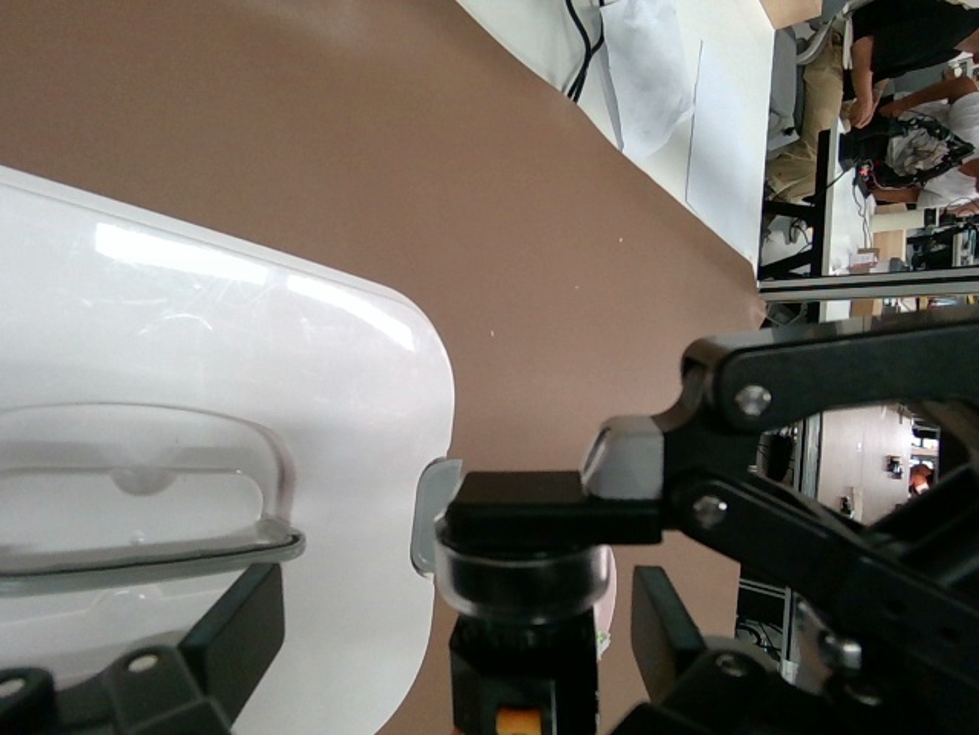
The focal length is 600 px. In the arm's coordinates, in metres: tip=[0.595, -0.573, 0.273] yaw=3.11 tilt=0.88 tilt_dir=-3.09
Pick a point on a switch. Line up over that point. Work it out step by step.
Switch: pixel (519, 674)
Spot straight below the gripper: (457, 598)
Offset right in the picture: about -0.002 m
Offset up in the picture: about -0.014 m
Picture right, in the arm's axes = (cos(yaw), sin(yaw)) = (cos(3.11), sin(3.11)) = (-1.000, 0.032)
Picture up, in the arm's axes = (-sin(yaw), cos(yaw)) = (-0.032, -1.000)
Move = offset right * picture right + offset up * picture up = -0.002 * (-1.000, 0.032) + (-0.014) * (-0.032, -1.000) = (0.002, 0.014) m
New position = tip + move = (0.595, -0.573) + (0.002, 0.014) = (0.597, -0.559) m
Length of the move = sqrt(0.002^2 + 0.014^2) = 0.014 m
Lined up already (within 0.02 m)? 0.014 < 0.02, so yes
